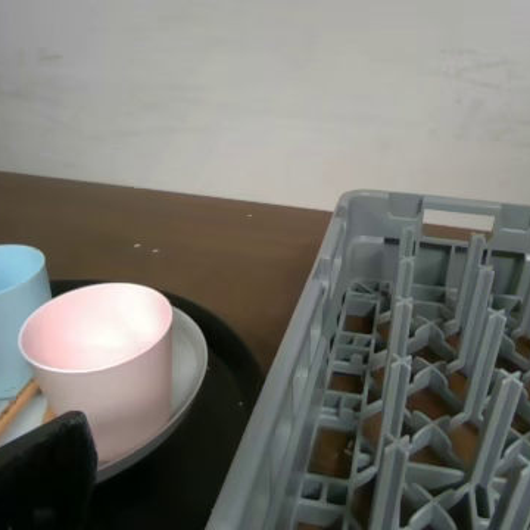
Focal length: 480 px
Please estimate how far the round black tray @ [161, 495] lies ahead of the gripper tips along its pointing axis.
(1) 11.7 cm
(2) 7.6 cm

1

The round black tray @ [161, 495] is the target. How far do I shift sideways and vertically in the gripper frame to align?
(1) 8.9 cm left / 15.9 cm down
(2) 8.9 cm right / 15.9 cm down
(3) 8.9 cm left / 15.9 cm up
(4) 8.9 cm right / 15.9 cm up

1

